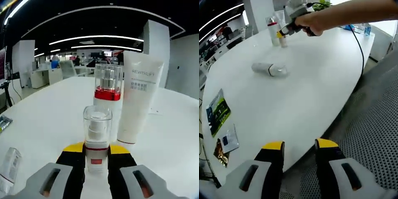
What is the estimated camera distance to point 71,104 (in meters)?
0.35

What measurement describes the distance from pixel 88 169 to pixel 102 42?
5689mm

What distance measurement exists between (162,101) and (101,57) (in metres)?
4.79

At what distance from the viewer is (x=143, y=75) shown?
0.10m

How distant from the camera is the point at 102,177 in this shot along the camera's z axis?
0.11 meters

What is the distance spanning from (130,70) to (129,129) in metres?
0.09

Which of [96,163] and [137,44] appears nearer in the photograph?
[96,163]

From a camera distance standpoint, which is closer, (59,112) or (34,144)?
(34,144)

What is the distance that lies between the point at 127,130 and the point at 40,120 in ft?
0.86

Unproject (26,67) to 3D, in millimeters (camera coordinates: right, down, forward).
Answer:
(-3531, -1636, 2923)

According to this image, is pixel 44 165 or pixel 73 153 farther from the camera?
pixel 44 165

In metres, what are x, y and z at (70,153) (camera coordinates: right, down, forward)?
(-0.028, 0.053, 0.071)

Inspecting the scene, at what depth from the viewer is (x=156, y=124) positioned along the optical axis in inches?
9.79

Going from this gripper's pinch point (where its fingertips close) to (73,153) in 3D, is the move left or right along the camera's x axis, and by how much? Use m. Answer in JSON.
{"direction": "left", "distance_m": 0.032}

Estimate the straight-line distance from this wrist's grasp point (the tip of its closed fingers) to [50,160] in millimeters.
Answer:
122

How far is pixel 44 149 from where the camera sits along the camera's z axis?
0.480ft

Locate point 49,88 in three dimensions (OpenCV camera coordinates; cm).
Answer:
(-34.2, -7.7, 53.7)

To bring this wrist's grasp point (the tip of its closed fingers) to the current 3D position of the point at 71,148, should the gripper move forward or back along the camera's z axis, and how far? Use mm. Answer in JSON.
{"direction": "back", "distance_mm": 45}

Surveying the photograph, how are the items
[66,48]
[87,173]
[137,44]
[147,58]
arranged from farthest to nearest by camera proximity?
[66,48] → [137,44] → [87,173] → [147,58]

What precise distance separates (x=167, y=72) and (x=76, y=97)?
2.81 metres

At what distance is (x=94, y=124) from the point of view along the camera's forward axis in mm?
84

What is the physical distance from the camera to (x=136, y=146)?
0.17 metres

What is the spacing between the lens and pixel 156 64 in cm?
9.3

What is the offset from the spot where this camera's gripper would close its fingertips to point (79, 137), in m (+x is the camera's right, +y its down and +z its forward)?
(-0.056, 0.031, 0.074)

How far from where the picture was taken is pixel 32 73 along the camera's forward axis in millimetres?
2717

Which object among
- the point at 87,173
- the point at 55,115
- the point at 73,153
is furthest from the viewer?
the point at 55,115

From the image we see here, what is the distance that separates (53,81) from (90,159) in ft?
9.20
